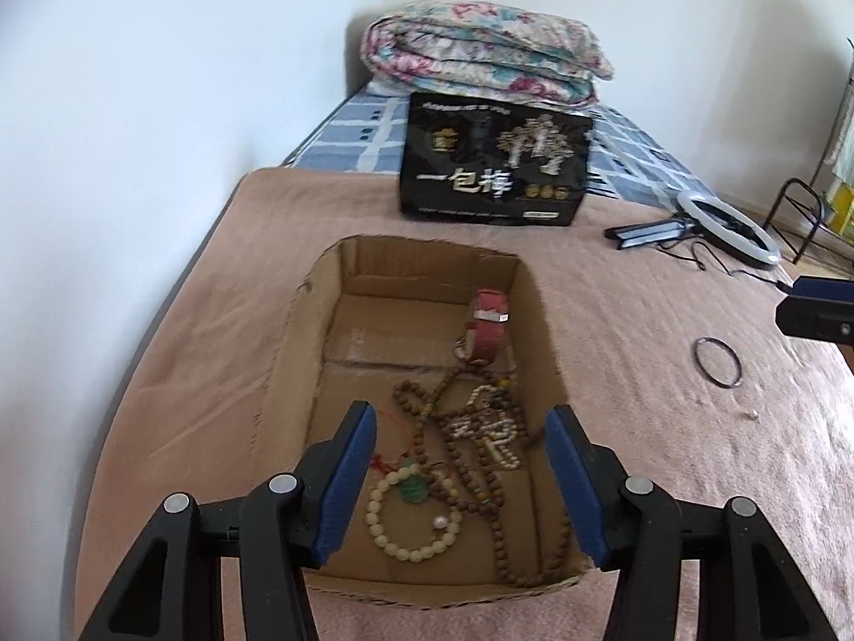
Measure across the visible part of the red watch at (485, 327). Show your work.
Real size ≈ 5.6 cm
Edges: (473, 364), (497, 291)
Apparent size = √((497 − 473)² + (364 − 291)²) = 77 px
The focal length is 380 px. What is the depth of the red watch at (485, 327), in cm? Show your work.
Distance = focal length × real size / apparent size = 380 × 5.6 / 77 = 27.6 cm
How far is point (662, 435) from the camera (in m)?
0.274
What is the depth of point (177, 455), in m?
0.204
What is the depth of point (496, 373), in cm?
29.8
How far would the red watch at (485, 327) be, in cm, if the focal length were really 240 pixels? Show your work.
Distance = focal length × real size / apparent size = 240 × 5.6 / 77 = 17.5 cm
